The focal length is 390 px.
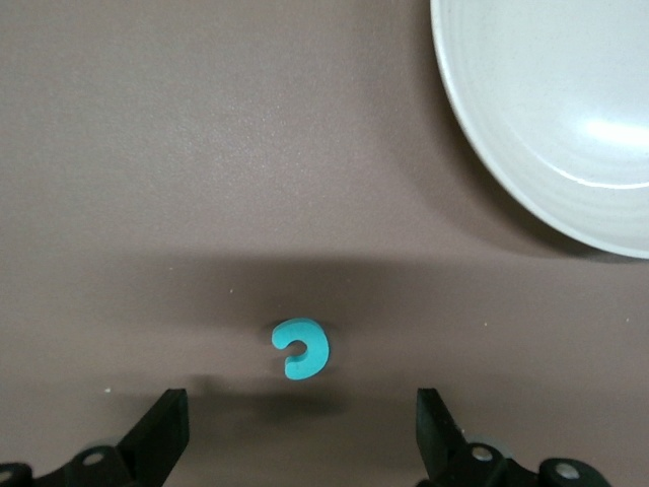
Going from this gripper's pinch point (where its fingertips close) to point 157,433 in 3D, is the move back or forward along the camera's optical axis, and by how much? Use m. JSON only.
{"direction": "back", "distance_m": 0.041}

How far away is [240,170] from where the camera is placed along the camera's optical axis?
0.163 metres

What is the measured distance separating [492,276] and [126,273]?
159 mm

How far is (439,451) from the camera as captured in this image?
0.118 meters

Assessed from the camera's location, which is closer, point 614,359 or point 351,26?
point 351,26

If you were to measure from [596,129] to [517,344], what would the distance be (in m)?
0.102

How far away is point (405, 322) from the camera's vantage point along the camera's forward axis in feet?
0.575

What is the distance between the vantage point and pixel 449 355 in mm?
179

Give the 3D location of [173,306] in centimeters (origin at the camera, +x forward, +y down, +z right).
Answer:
(16.5, 2.5, -6.5)

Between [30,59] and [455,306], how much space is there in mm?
201

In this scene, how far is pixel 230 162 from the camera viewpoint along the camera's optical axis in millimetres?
162

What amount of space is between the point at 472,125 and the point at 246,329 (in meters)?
0.121

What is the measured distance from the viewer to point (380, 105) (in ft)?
0.544

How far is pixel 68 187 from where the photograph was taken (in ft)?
0.513

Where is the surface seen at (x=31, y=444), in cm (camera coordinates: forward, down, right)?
(16.4, 8.2, -12.4)

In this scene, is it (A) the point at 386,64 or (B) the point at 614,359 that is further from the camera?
(B) the point at 614,359

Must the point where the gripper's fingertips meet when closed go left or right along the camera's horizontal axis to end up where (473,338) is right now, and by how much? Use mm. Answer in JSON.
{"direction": "right", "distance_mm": 77}

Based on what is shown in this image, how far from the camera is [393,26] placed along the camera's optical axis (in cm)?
16.4

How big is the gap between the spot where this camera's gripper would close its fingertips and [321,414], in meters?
0.018

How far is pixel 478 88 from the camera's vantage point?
0.524ft

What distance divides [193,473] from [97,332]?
7.4 cm

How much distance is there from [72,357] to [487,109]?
20.0 cm

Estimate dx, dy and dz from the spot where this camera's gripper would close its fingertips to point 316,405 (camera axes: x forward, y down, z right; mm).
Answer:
(11, 8, 6)

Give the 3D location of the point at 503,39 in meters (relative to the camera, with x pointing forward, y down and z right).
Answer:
(0.163, -0.087, 0.074)
